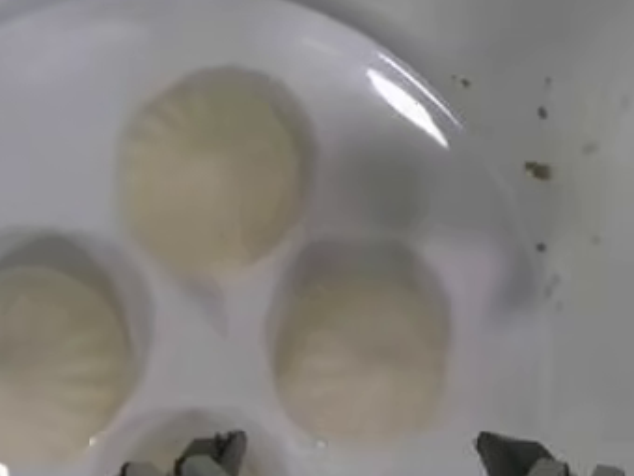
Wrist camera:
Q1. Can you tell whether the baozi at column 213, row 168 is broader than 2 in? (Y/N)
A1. Y

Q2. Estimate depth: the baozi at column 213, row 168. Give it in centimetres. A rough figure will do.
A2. It's about 28 cm away.

